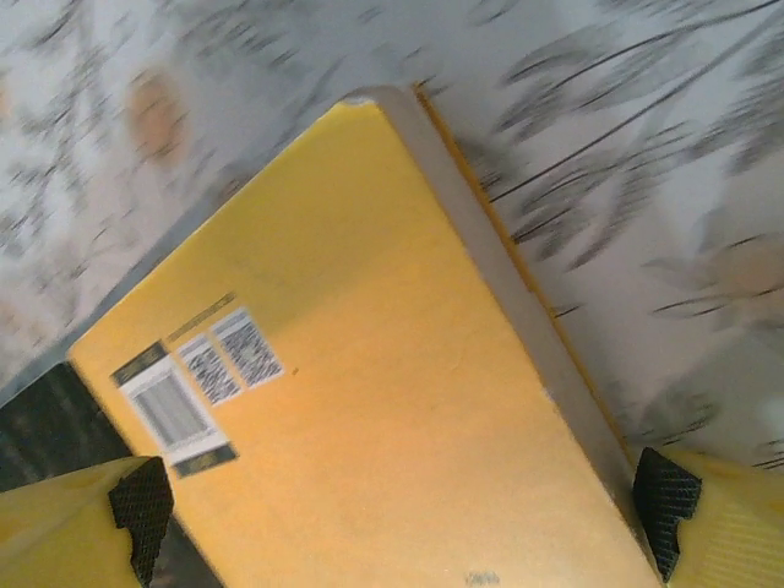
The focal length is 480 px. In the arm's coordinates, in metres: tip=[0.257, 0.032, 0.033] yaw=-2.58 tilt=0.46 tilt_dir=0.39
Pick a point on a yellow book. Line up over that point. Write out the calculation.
Yellow book: pixel (325, 370)
Spot straight below the gripper: (415, 455)
Error right in the image ~ -0.020 m
Error up in the image ~ 0.016 m
Image right, in the arm's axes = (cos(yaw), sin(yaw)) = (cos(-2.58), sin(-2.58)) = (-0.846, -0.533)
Image up, in the arm's axes = (-sin(yaw), cos(yaw)) = (0.533, -0.846)
Move = error right * image right + error up * image up = -0.020 * (-0.846, -0.533) + 0.016 * (0.533, -0.846) = (0.025, -0.003) m
Goal = tip + move = (0.257, 0.032) + (0.025, -0.003) = (0.282, 0.029) m
Length of the move = sqrt(0.025**2 + (-0.003)**2) = 0.025 m
Lined up to begin with (within 0.02 m)? 0.025 >= 0.02, so no
